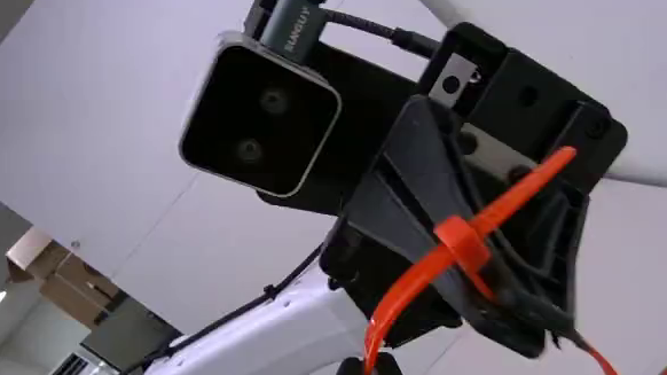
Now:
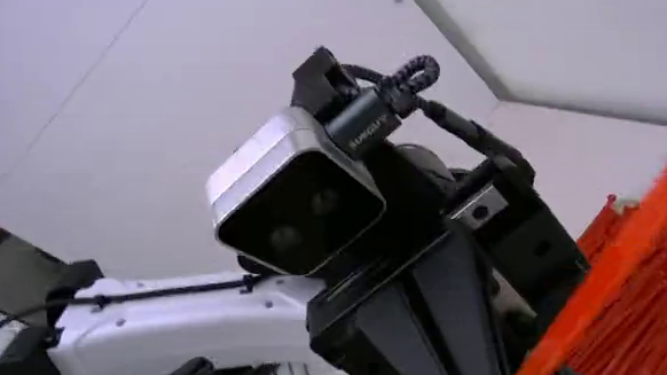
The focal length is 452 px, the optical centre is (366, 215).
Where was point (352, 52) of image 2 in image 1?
hidden
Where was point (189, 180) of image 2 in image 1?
[288, 255]
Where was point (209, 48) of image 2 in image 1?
hidden
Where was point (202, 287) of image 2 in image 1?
moved
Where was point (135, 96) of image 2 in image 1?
hidden
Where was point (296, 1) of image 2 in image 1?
hidden
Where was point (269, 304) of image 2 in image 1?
moved
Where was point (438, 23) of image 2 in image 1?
hidden
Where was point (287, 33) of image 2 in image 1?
hidden
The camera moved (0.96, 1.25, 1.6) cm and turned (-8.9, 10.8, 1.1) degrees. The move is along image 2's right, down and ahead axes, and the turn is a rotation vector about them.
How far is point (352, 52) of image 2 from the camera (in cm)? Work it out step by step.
Match in image 1: hidden, so can't triangulate
Depth ≈ 82.5 cm
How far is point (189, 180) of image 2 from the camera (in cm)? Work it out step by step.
Match in image 1: (288, 255)
Lens distortion: small
Without the rotation = (288, 255) rotated by (8.9, -10.8, -1.1) degrees = (196, 187)
Shift in x = 196 - 189 = 7 px, too small to triangulate
Depth ≈ 80.7 cm
